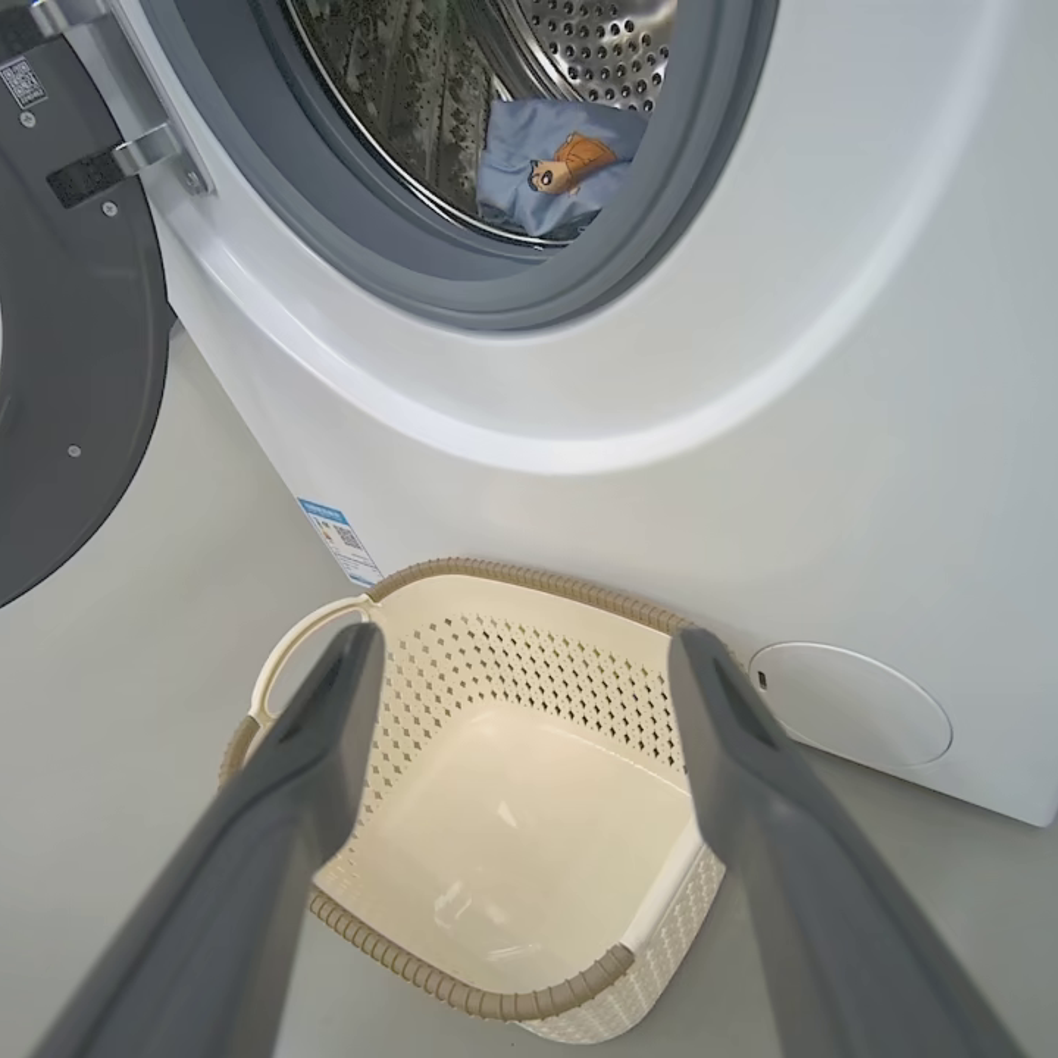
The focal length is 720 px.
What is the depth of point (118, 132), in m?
0.388
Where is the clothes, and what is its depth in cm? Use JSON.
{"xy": [557, 168], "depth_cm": 37.7}
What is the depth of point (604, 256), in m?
0.295
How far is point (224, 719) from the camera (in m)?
0.627
